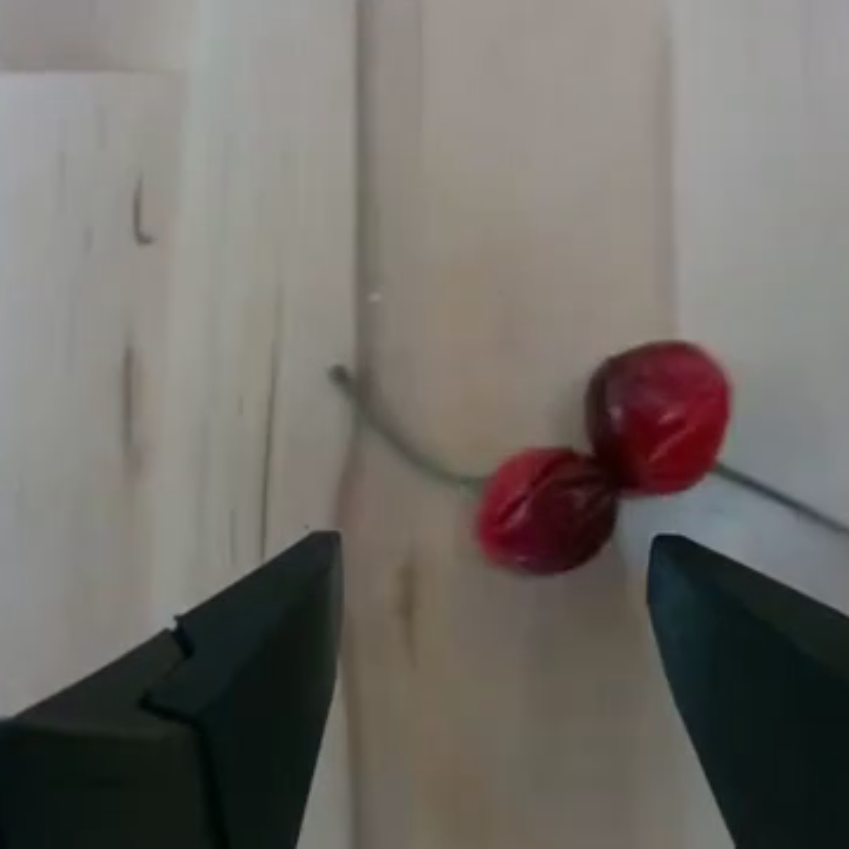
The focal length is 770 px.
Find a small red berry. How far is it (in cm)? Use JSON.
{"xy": [545, 520], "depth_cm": 11.3}
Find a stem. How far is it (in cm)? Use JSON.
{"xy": [340, 376], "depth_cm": 13.1}
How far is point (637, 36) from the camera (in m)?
0.14
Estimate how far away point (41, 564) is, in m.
0.13
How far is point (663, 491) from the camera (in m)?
0.12
